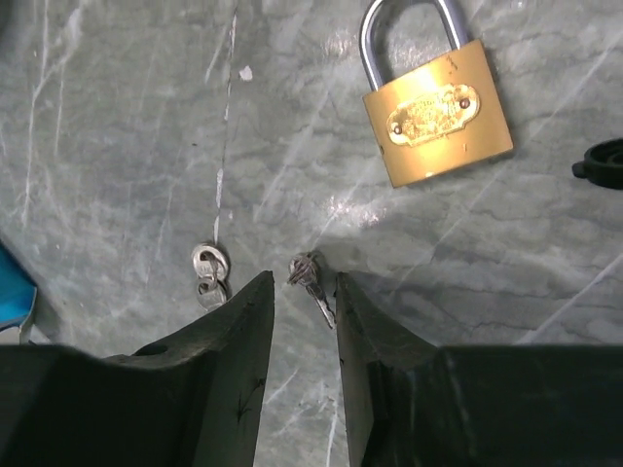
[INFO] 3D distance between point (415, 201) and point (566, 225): 0.044 meters
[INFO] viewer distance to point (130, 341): 0.249 meters
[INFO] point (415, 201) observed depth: 0.130 meters
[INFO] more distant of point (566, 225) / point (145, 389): point (566, 225)
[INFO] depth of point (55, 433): 0.034 meters
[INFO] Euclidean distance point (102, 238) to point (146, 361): 0.204 meters
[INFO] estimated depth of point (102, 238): 0.237 meters
